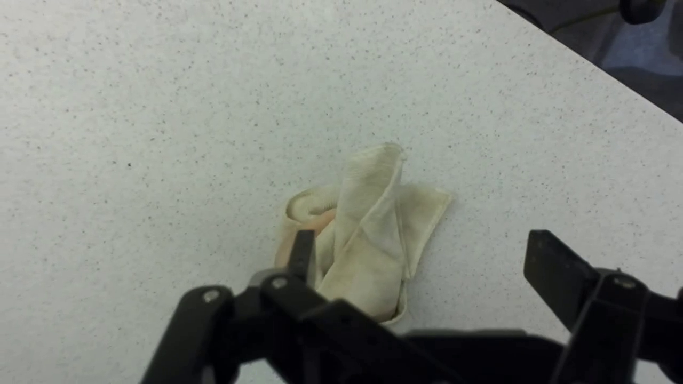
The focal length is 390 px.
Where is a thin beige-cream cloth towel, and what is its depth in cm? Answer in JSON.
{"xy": [371, 241], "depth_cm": 31.8}
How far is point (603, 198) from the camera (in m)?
0.35
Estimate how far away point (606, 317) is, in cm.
9.2
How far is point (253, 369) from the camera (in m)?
0.38
